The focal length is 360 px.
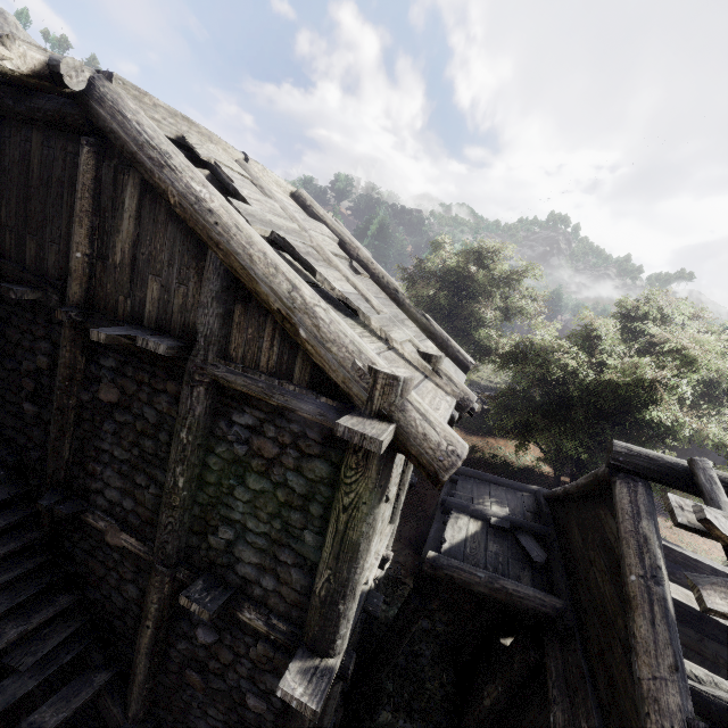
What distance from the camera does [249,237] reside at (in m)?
4.31

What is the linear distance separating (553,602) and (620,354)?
28.5 ft

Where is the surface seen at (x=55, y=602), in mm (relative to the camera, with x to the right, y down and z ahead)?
(-4696, 3624, 5535)

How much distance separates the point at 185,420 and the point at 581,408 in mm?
10909

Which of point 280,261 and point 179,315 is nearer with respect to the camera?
point 280,261

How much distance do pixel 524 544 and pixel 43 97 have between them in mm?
10900

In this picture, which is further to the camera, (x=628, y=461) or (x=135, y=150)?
(x=628, y=461)

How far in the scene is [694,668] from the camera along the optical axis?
5395 mm

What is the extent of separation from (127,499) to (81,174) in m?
4.56

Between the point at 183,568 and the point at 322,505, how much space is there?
7.70 ft

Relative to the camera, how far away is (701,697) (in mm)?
5051

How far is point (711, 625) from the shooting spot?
6711 millimetres

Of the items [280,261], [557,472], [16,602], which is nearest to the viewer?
[280,261]

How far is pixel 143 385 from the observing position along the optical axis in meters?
5.08

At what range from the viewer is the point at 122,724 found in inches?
215

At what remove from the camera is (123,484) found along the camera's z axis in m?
5.32

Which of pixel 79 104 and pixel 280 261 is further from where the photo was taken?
pixel 79 104

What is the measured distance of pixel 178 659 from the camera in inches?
203

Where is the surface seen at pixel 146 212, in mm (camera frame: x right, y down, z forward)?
(-2873, -2003, 4801)

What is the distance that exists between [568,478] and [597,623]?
13.1 m

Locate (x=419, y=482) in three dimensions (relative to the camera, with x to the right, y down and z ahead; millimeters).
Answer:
(2234, 4814, 14742)

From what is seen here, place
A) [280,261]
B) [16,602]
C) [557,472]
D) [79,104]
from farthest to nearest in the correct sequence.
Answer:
[557,472], [16,602], [79,104], [280,261]

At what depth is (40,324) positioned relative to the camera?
18.4ft
